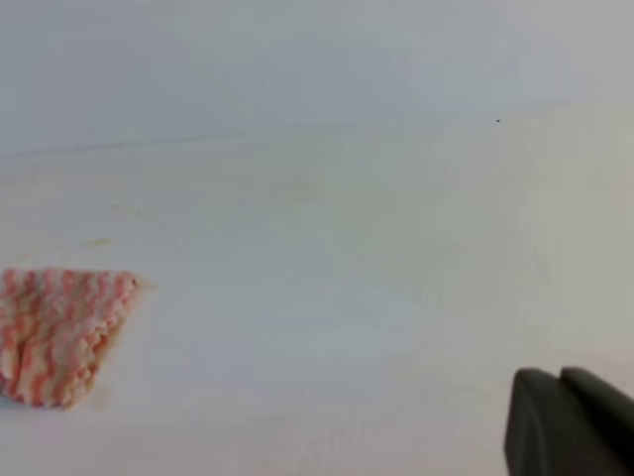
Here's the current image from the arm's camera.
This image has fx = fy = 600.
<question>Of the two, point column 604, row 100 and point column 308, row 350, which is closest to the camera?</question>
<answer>Point column 308, row 350.</answer>
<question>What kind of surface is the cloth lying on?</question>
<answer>A flat, whitish tabletop</answer>
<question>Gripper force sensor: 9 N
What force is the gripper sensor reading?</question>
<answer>9 N</answer>
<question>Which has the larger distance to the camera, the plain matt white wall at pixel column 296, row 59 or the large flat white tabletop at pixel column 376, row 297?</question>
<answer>The plain matt white wall.</answer>
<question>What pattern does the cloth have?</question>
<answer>It has wavy stripes in reddish pink and pale cream.</answer>
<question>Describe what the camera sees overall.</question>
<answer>A mostly bare, pale surface fills most of the view, with a plain light backdrop behind it. A folded or crumpled pink and cream cloth lies at the left edge, and part of a dark gripper shows in the lower right corner.</answer>
